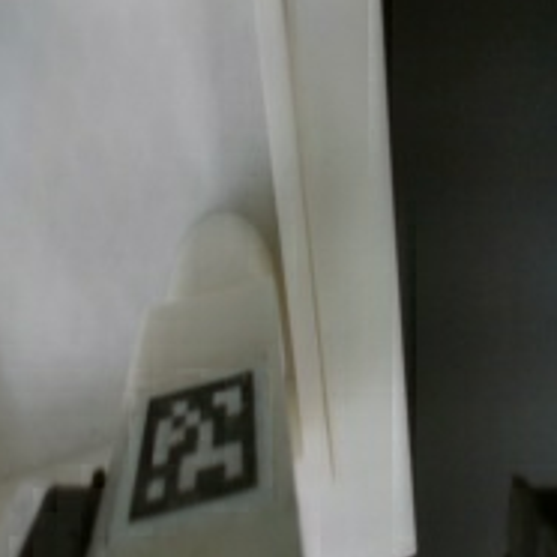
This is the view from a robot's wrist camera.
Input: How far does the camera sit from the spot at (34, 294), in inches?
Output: approximately 5.6 inches
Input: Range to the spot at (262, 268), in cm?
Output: approximately 13.0 centimetres
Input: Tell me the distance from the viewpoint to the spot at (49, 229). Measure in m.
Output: approximately 0.138 metres
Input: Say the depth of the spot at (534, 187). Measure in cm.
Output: approximately 14.8 centimetres
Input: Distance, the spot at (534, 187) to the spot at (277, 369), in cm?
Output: approximately 10.8 centimetres
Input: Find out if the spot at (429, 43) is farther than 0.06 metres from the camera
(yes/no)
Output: yes
